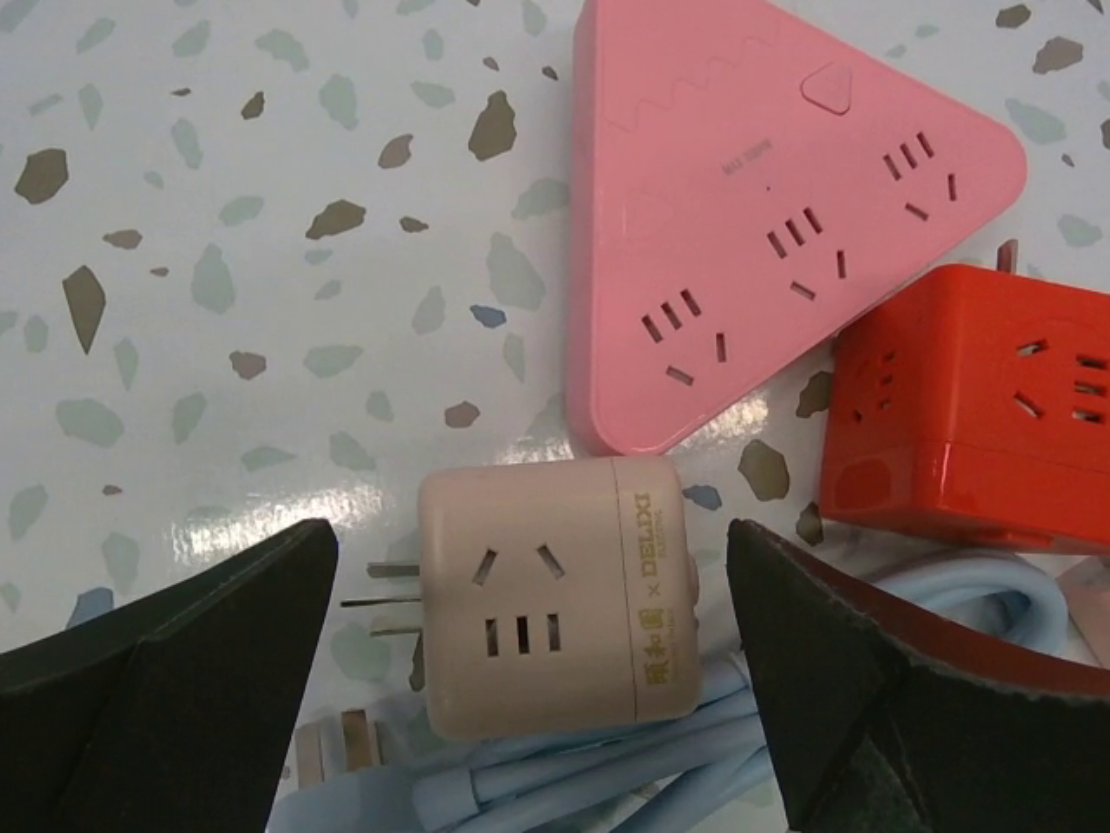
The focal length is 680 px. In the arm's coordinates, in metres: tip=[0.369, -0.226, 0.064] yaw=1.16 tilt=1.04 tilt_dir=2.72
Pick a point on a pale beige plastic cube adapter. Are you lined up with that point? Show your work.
Pale beige plastic cube adapter: pixel (561, 577)
Spot straight below the gripper: (528, 533)
Gap right in the picture ≈ 0.007 m
Gap up in the picture ≈ -0.009 m
Picture right, in the arm's axes = (cos(yaw), sin(yaw)) = (cos(1.16), sin(1.16)) = (0.399, 0.917)
Picture up, in the arm's axes = (-sin(yaw), cos(yaw)) = (-0.917, 0.399)
Move = gap right × picture right + gap up × picture up = 0.007 × (0.399, 0.917) + (-0.009) × (-0.917, 0.399) = (0.011, 0.003) m
Target = tip + move = (0.369, -0.226) + (0.011, 0.003) = (0.380, -0.223) m
Distance to move = √(0.011² + 0.003²) = 0.011 m
Lined up (within 0.02 m)? 0.011 < 0.02, so yes
